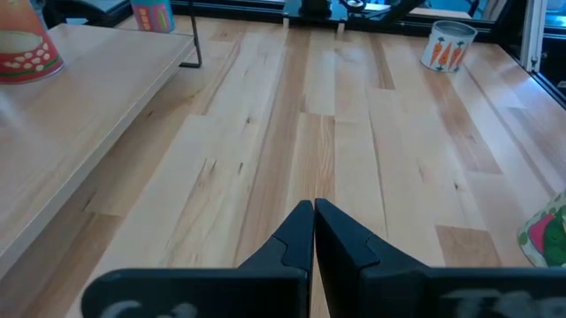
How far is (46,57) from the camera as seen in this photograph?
0.29m

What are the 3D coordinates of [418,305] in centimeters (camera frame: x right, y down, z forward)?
(1.8, 1.9, 3.8)

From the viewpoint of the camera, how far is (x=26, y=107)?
0.850 feet

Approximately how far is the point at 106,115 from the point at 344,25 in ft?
1.49

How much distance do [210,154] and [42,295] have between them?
6.49 inches

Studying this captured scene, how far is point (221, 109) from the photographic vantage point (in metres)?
0.35

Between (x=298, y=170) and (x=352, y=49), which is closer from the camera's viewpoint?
(x=298, y=170)

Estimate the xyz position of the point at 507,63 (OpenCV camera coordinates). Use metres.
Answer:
(0.383, -0.171, 0.490)

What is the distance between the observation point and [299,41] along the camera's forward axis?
501 mm

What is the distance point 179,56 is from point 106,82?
0.296ft

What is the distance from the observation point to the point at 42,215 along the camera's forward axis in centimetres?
18.6

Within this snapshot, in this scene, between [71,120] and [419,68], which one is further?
[419,68]

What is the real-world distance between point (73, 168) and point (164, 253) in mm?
93

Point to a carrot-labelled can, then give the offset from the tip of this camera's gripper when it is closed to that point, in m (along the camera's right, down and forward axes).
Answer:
[449,44], offset (0.233, -0.193, 0.311)

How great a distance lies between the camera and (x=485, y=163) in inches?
11.95

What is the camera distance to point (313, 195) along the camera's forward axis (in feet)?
0.86

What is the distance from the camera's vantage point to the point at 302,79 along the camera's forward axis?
16.09 inches

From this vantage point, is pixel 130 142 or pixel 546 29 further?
pixel 546 29
